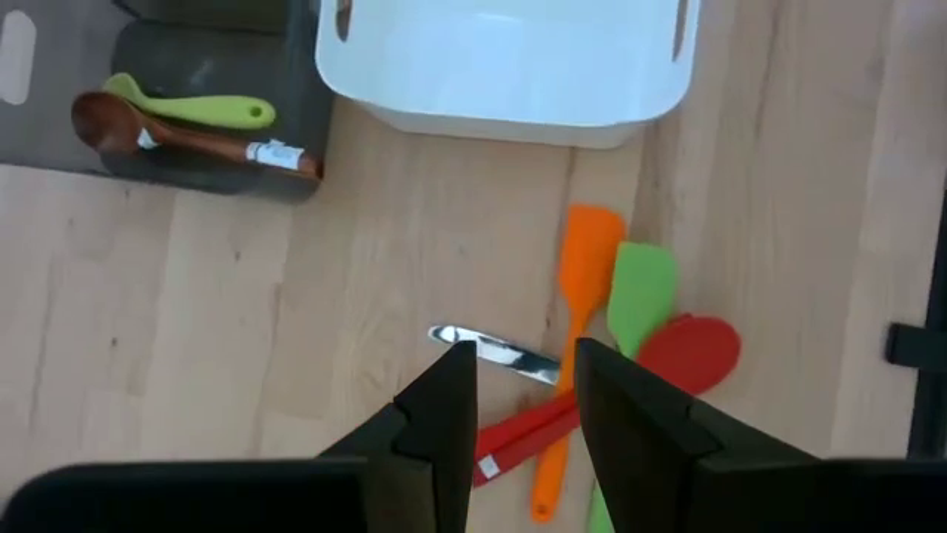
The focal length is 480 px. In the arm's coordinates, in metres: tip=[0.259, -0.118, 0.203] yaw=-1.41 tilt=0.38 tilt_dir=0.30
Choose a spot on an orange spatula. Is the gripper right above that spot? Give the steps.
Orange spatula: pixel (583, 282)
Where the gripper would land: (512, 309)
Error right in the image ≈ 0.045 m
Error up in the image ≈ 0.018 m
Image right, in the arm's axes = (cos(yaw), sin(yaw)) = (cos(-1.41), sin(-1.41)) = (0.160, -0.987)
Image up, in the arm's axes = (-sin(yaw), cos(yaw)) = (0.987, 0.160)
Move = error right × image right + error up × image up = 0.045 × (0.160, -0.987) + 0.018 × (0.987, 0.160) = (0.025, -0.042) m
New position = tip + move = (0.259, -0.118) + (0.025, -0.042) = (0.284, -0.160) m
Distance to move = √(0.025² + (-0.042)²) = 0.049 m
Lined up (within 0.02 m)? 0.049 ≥ 0.02, so no
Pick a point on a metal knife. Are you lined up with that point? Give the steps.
Metal knife: pixel (496, 351)
Where the gripper would land: (512, 309)
Error right in the image ≈ -0.011 m
Error up in the image ≈ -0.029 m
Image right, in the arm's axes = (cos(yaw), sin(yaw)) = (cos(-1.41), sin(-1.41)) = (0.160, -0.987)
Image up, in the arm's axes = (-sin(yaw), cos(yaw)) = (0.987, 0.160)
Move = error right × image right + error up × image up = -0.011 × (0.160, -0.987) + (-0.029) × (0.987, 0.160) = (-0.030, 0.006) m
New position = tip + move = (0.259, -0.118) + (-0.030, 0.006) = (0.229, -0.112) m
Distance to move = √((-0.030)² + 0.006²) = 0.031 m
Lined up (within 0.02 m)? 0.031 ≥ 0.02, so no
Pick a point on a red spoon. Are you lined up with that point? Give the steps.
Red spoon: pixel (688, 353)
Where the gripper would land: (512, 309)
Error right in the image ≈ 0.105 m
Error up in the image ≈ -0.025 m
Image right, in the arm's axes = (cos(yaw), sin(yaw)) = (cos(-1.41), sin(-1.41)) = (0.160, -0.987)
Image up, in the arm's axes = (-sin(yaw), cos(yaw)) = (0.987, 0.160)
Move = error right × image right + error up × image up = 0.105 × (0.160, -0.987) + (-0.025) × (0.987, 0.160) = (-0.008, -0.108) m
New position = tip + move = (0.259, -0.118) + (-0.008, -0.108) = (0.251, -0.226) m
Distance to move = √((-0.008)² + (-0.108)²) = 0.108 m
Lined up (within 0.02 m)? 0.108 ≥ 0.02, so no
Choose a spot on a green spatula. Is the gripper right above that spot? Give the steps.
Green spatula: pixel (638, 296)
Where the gripper would land: (512, 309)
Error right in the image ≈ 0.075 m
Error up in the image ≈ 0.009 m
Image right, in the arm's axes = (cos(yaw), sin(yaw)) = (cos(-1.41), sin(-1.41)) = (0.160, -0.987)
Image up, in the arm's axes = (-sin(yaw), cos(yaw)) = (0.987, 0.160)
Move = error right × image right + error up × image up = 0.075 × (0.160, -0.987) + 0.009 × (0.987, 0.160) = (0.021, -0.073) m
New position = tip + move = (0.259, -0.118) + (0.021, -0.073) = (0.280, -0.191) m
Distance to move = √(0.021² + (-0.073)²) = 0.076 m
Lined up (within 0.02 m)? 0.076 ≥ 0.02, so no
